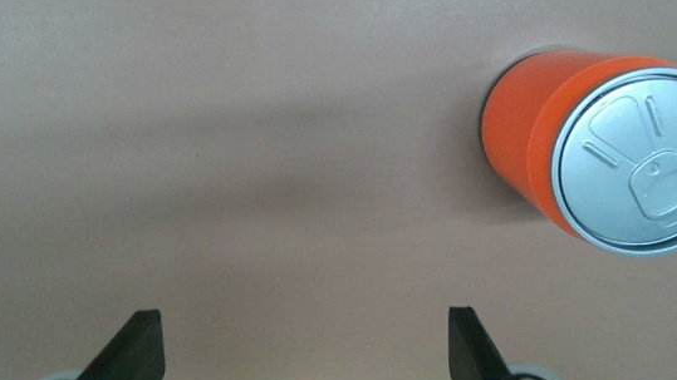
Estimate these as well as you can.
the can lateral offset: 0.245 m right
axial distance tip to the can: 0.239 m
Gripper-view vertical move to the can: up
